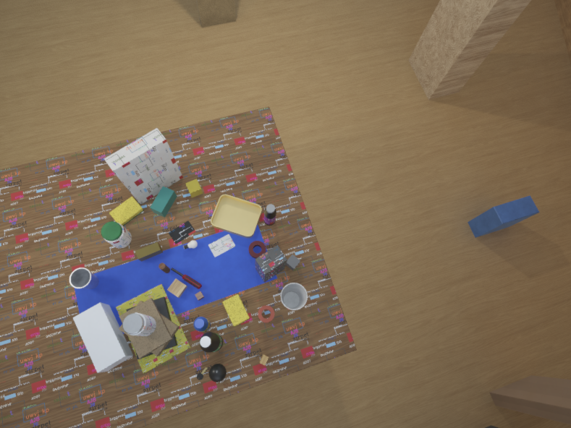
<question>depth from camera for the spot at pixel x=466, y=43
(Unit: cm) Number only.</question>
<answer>199</answer>
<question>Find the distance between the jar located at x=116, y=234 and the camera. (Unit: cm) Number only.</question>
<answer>128</answer>
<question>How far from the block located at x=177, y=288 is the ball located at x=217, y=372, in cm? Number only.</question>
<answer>32</answer>
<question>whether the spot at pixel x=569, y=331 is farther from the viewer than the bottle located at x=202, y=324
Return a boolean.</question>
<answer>true</answer>
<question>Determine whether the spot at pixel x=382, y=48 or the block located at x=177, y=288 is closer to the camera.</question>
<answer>block located at x=177, y=288</answer>
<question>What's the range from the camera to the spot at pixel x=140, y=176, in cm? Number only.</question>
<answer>128</answer>
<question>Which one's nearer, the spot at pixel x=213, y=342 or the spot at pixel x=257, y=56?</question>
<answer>spot at pixel x=213, y=342</answer>
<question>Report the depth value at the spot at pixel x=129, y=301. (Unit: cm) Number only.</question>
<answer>131</answer>
